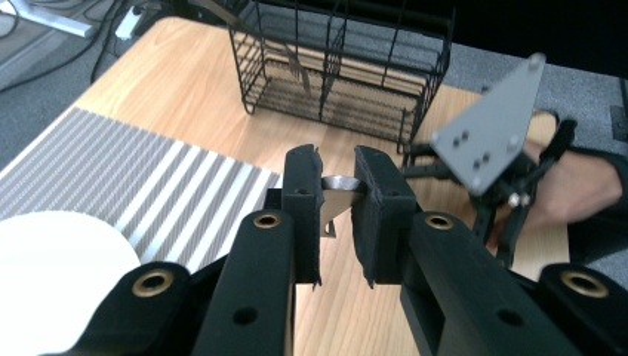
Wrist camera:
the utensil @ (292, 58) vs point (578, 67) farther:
Point (578, 67).
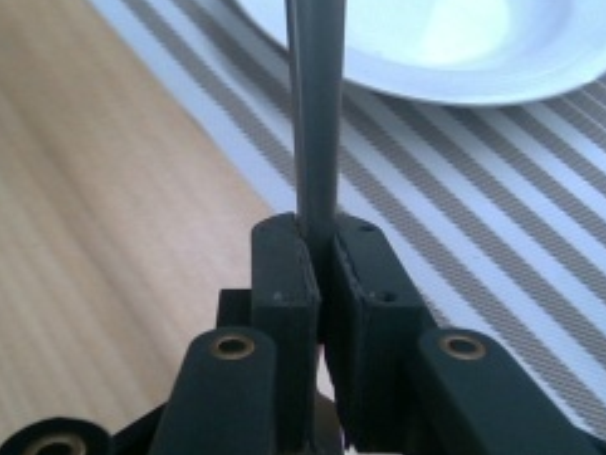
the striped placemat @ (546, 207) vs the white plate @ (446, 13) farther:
The white plate.
